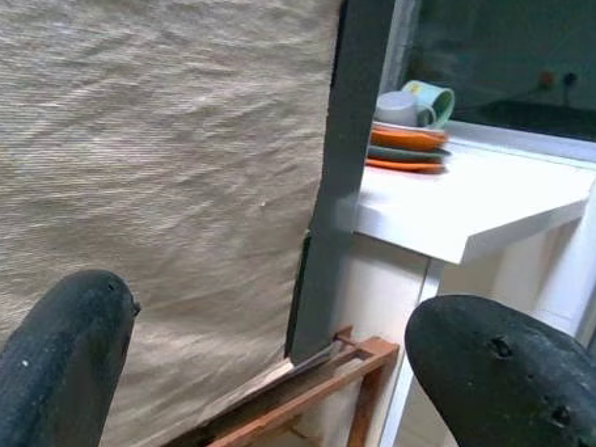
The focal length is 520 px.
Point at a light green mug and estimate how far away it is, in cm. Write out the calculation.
Pixel: (434, 97)
Opposite edges: (421, 81), (448, 118)
Size in pixels = √((448 − 421)² + (118 − 81)²) = 46 px
Actual size ≈ 8.4 cm
Distance = focal length × actual size / size in pixels = 520 × 8.4 / 46 = 95.0 cm
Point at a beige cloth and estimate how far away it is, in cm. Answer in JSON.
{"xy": [113, 112], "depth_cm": 28.6}
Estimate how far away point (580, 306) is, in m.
0.897
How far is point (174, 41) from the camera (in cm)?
29.8
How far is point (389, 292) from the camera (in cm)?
62.6
